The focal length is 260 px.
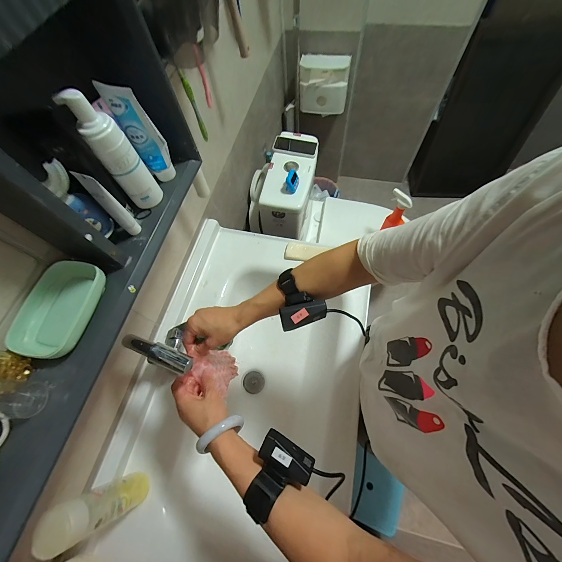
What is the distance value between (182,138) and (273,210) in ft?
1.64

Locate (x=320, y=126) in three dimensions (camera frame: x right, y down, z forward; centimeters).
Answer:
(22.3, -86.8, 146.1)

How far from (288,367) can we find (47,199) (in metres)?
0.65

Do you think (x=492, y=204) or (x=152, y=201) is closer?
(x=492, y=204)

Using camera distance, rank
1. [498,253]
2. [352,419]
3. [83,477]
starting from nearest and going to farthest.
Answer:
[498,253]
[83,477]
[352,419]

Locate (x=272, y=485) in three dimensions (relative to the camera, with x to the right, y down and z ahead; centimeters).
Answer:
(-1.0, 25.4, 32.3)

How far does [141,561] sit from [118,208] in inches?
25.05

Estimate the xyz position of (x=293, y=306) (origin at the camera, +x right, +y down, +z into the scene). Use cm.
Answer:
(1.8, 3.7, 38.1)

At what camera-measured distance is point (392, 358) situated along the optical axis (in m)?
0.45

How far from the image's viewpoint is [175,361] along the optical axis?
390mm

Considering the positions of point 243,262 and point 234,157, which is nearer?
point 243,262

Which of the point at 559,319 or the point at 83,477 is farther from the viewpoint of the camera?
the point at 83,477

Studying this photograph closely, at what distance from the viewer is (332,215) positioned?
1.28m

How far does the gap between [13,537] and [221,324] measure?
0.31 m

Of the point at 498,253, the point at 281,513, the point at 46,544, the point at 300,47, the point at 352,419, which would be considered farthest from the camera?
the point at 300,47

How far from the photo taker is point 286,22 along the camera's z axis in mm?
1061

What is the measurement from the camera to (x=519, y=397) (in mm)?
207

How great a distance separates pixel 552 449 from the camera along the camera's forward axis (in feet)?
0.59

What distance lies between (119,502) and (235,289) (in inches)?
19.06

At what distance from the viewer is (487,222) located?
0.23 m

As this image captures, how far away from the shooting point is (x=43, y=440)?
0.31m

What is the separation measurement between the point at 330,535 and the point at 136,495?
0.44 m

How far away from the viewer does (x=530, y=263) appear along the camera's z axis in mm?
207
